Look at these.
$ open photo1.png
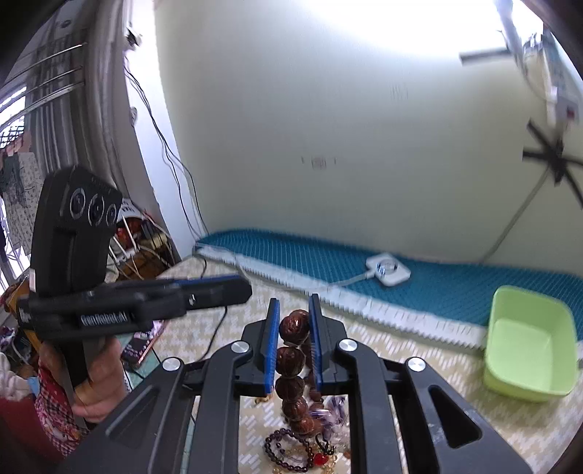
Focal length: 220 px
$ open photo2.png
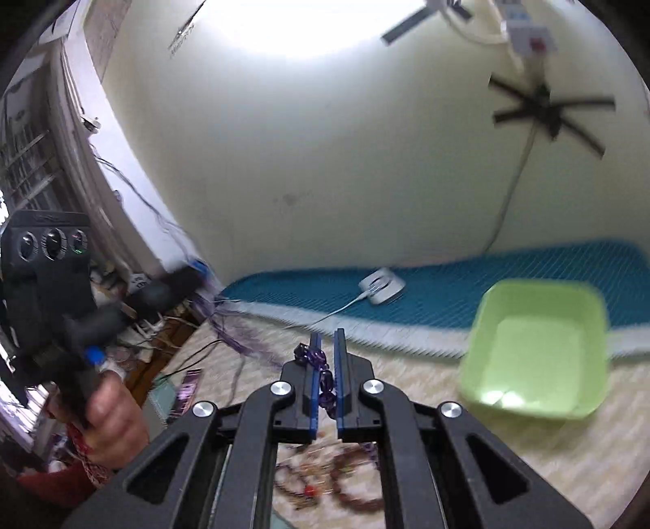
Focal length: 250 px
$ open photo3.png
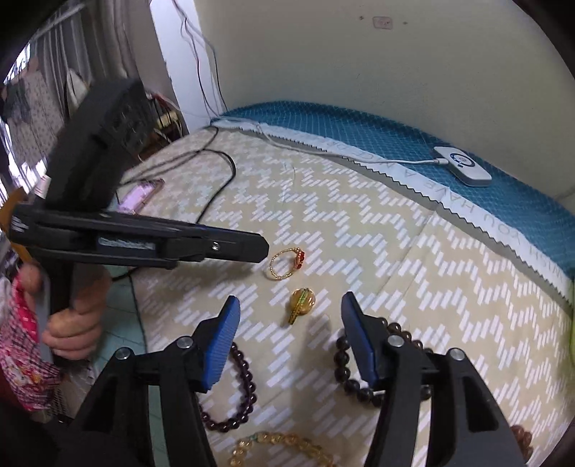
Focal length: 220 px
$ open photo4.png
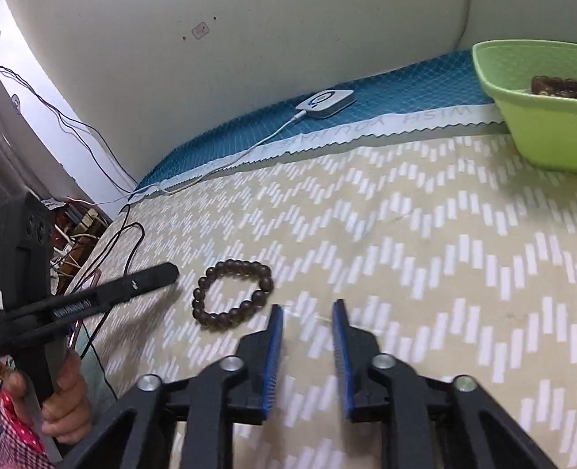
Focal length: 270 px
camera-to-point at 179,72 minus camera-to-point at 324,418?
~33.6 cm.
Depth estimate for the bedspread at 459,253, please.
~10.7 cm.
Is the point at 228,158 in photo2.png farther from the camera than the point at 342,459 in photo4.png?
Yes.
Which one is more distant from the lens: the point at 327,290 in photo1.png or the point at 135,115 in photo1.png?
The point at 135,115 in photo1.png.
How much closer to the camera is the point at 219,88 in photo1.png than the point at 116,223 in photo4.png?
10.7 cm.
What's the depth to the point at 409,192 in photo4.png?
~15.0 cm.
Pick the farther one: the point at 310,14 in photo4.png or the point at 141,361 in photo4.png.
The point at 310,14 in photo4.png.
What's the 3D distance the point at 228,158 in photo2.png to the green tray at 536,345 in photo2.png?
~64.7 cm.
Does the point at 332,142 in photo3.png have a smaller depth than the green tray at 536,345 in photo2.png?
No.
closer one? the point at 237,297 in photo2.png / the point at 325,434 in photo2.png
The point at 325,434 in photo2.png.
